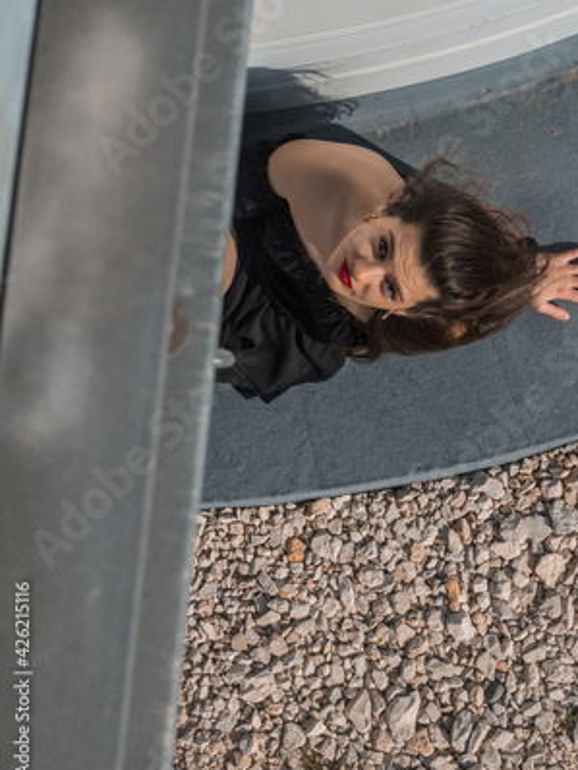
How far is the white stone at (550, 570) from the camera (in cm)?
316.4
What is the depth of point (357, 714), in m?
3.115
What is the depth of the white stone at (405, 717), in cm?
309.2
